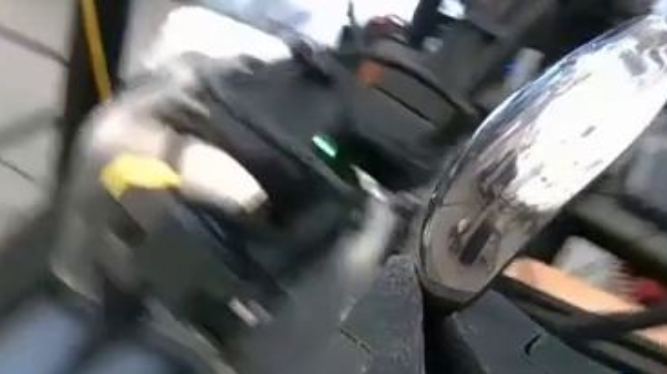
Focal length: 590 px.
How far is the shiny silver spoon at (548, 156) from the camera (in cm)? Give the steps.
Physical size ≈ 1.8 cm
Opposite edges: (500, 107), (581, 191)
Apparent size = √((581 − 500)² + (191 − 107)²) = 117 px
Depth = focal length × physical size / apparent size = 590 × 1.8 / 117 = 9.1 cm
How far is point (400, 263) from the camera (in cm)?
10.2
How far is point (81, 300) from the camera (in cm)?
49.1
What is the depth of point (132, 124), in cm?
43.7
